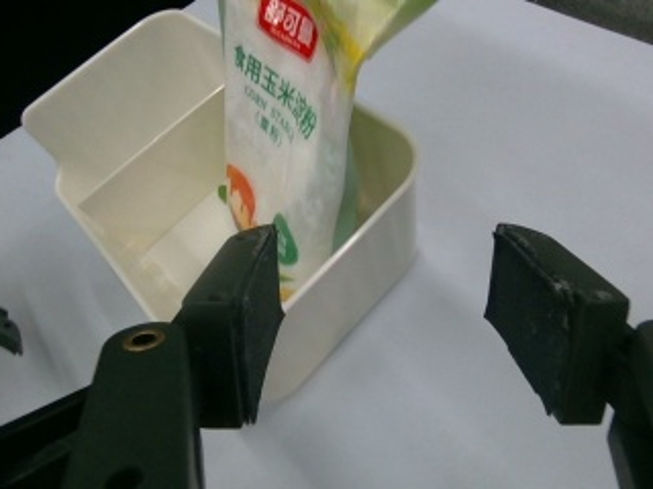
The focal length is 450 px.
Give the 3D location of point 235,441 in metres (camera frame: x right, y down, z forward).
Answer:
(-0.049, 0.107, 0.245)

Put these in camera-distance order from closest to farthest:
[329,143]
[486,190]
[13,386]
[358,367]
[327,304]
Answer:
1. [329,143]
2. [327,304]
3. [358,367]
4. [486,190]
5. [13,386]

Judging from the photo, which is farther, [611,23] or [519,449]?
[611,23]

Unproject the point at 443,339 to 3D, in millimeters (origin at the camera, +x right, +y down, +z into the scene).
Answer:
(64, 52, 238)

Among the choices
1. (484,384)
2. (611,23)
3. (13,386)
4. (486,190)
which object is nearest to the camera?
(484,384)

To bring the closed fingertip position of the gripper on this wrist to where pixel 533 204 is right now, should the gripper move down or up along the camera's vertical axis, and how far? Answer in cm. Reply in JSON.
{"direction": "up", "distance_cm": 3.1}

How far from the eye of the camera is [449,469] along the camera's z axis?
0.206 m

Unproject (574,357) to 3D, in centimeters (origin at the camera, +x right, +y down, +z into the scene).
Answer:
(4.1, 1.9, 7.0)

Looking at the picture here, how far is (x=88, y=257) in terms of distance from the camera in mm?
348

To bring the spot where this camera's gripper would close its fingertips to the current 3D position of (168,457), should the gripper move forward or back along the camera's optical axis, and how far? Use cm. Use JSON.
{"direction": "back", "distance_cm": 6.0}

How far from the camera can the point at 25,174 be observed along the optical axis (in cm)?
41.7

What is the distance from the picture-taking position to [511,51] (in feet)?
1.071

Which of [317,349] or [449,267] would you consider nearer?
[317,349]

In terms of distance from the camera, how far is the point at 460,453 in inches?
8.20

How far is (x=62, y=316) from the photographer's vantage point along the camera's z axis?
32.7 cm

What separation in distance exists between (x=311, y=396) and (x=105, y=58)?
25.3 cm

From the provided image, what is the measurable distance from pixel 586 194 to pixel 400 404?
0.165m

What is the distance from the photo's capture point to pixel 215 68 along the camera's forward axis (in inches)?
12.34

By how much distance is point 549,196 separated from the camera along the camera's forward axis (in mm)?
260

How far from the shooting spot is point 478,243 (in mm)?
260

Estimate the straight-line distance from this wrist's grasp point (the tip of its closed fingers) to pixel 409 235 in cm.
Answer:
11.7

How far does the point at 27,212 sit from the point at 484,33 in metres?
0.406

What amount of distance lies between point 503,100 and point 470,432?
0.223 metres

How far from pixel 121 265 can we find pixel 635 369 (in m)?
0.258

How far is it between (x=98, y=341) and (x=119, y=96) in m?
0.167

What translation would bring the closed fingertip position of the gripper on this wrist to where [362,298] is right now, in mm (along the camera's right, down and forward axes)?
(2, 22, 120)

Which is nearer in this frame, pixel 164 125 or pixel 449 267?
pixel 449 267
